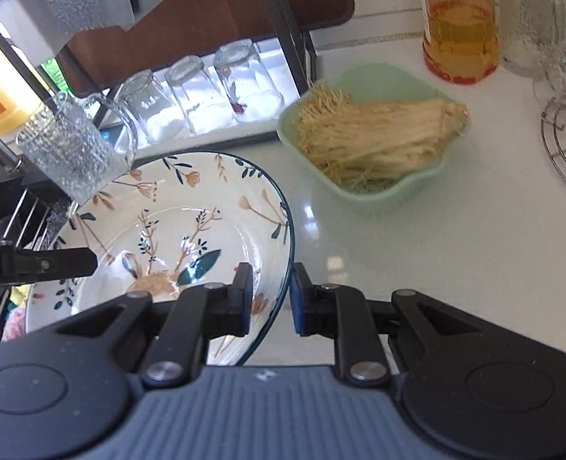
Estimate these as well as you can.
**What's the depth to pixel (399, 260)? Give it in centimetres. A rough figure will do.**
26 centimetres

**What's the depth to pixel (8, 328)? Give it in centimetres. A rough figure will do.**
37 centimetres

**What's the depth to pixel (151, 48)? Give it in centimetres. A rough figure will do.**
36 centimetres

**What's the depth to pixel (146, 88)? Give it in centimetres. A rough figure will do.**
39 centimetres

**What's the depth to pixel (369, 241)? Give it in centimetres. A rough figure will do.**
28 centimetres

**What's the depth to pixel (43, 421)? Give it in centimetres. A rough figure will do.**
4 centimetres

